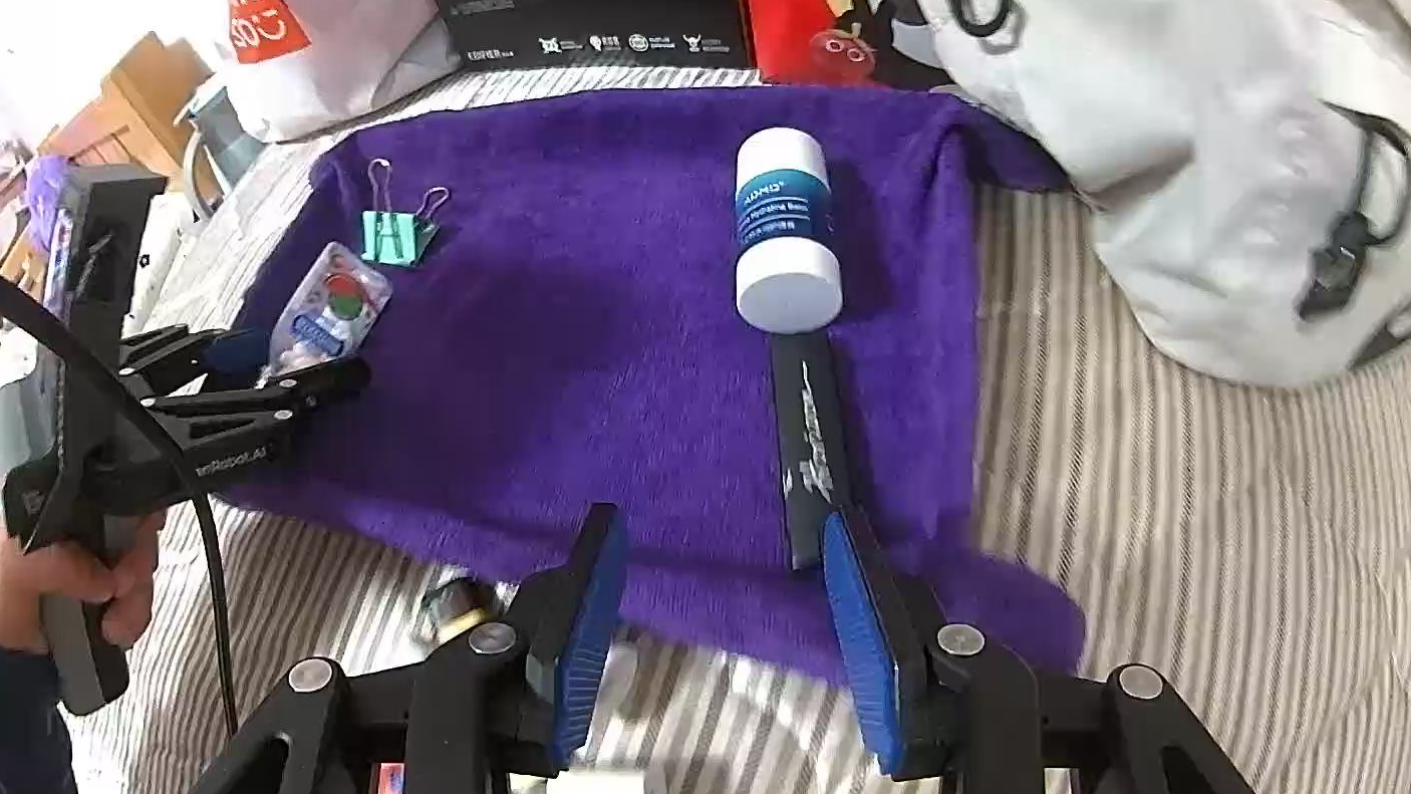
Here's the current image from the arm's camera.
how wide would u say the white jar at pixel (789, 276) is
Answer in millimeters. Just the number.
32
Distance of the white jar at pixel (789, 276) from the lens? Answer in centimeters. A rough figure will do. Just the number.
20
